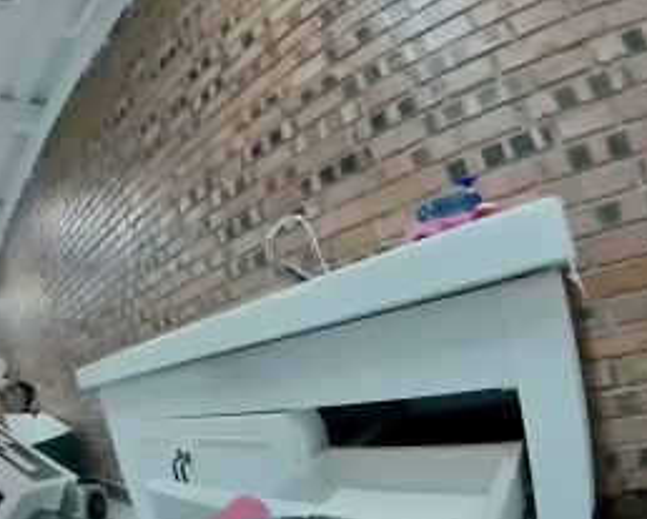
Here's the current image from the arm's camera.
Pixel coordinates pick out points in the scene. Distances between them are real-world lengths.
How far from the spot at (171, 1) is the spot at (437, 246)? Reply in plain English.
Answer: approx 167.2 cm
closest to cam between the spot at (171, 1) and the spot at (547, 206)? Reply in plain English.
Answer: That's the spot at (547, 206).
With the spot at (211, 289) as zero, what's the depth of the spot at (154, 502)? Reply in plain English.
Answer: Close to -98.3 cm.
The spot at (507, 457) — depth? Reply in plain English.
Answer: Maybe 30.5 cm.
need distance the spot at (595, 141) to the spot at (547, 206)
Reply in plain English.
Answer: Straight line: 53.4 cm.
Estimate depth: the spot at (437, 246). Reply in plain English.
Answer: Close to 31.0 cm.
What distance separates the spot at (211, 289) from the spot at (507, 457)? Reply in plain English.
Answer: Roughly 110.6 cm.
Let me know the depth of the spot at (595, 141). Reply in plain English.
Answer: Around 62.9 cm.
